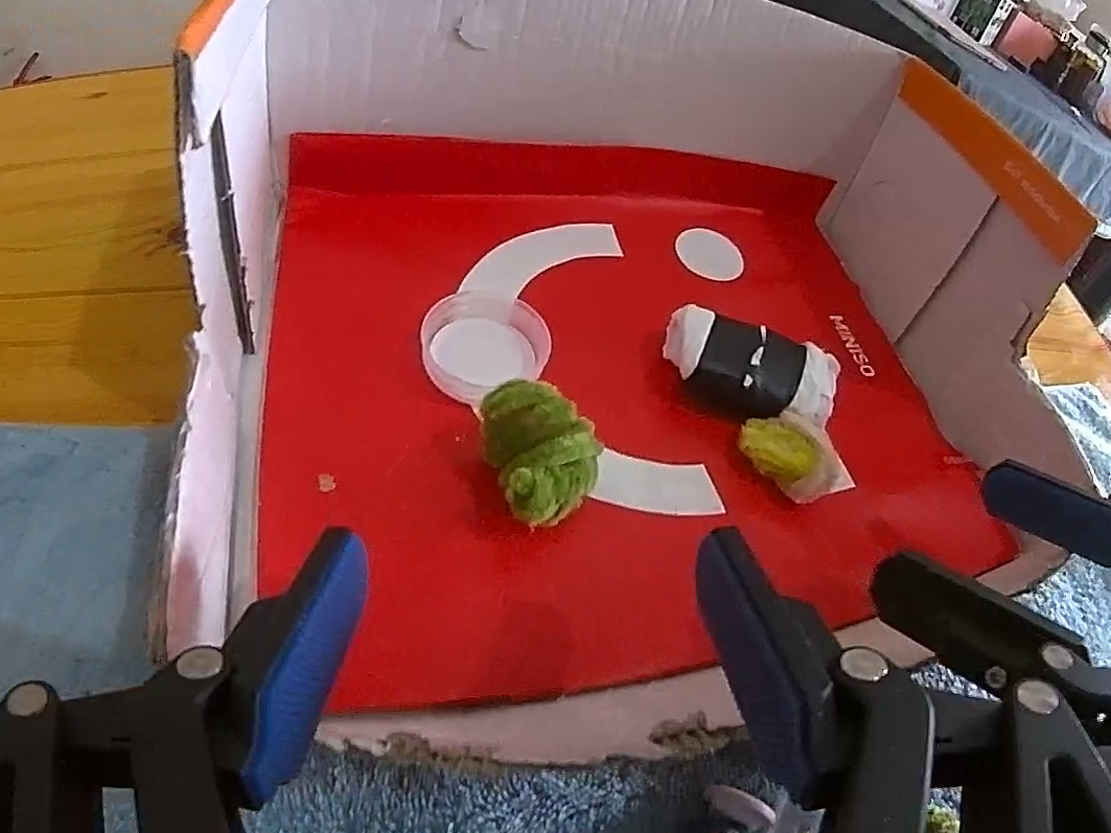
Which lies at the greater depth: the box at (949,226) or the green fuzzy chenille toy at (542,448)? Answer in a sentence.
Answer: Between the box at (949,226) and the green fuzzy chenille toy at (542,448), the greater distance from the camera belongs to the box.
Is the green fuzzy chenille toy at (542,448)'s width bigger than 10 mm? True or false?
Answer: true
Give me the direct distance from the box at (949,226) to the green fuzzy chenille toy at (542,448). Answer in millimeters. Answer in a sentence.
Answer: The Euclidean distance from the box at (949,226) to the green fuzzy chenille toy at (542,448) measures 208 mm.
